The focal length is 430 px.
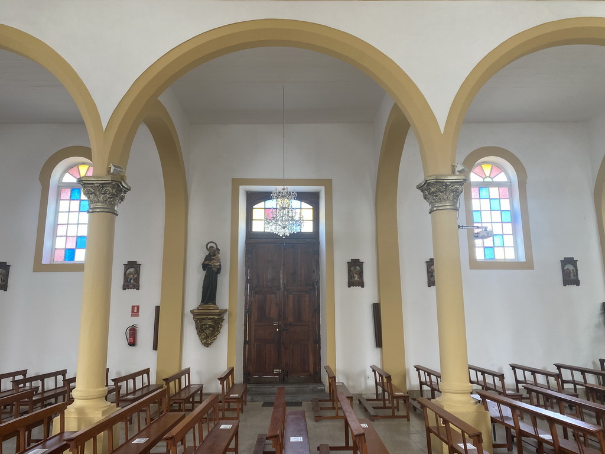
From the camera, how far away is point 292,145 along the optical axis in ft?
30.7

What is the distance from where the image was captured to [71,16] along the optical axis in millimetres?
5426

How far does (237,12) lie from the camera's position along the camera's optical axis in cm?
552

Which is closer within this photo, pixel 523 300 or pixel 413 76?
pixel 413 76

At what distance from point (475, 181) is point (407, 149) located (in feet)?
5.51

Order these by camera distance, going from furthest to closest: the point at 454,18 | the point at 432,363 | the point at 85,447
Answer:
the point at 432,363 > the point at 454,18 > the point at 85,447

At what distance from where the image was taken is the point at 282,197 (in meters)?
7.40

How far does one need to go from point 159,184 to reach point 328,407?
558cm

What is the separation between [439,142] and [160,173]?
6035 millimetres

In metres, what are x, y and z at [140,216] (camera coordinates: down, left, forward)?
(-0.23, 3.39, 9.00)

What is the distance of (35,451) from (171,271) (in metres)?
5.05

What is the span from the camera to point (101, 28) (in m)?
5.46

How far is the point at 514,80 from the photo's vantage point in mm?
7793

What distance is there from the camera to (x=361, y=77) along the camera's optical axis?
7684 mm

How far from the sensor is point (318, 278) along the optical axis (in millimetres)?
9328

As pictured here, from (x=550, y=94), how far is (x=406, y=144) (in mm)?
2830

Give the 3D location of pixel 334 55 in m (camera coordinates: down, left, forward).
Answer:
(-2.27, -0.42, 5.69)

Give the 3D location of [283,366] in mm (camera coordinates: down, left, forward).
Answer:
(2878, 397, 8914)

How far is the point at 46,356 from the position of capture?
27.8ft

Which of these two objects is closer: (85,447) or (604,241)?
(85,447)

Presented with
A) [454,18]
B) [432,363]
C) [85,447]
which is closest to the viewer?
[85,447]

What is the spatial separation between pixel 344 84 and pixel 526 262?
5.22 meters

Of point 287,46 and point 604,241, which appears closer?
point 287,46
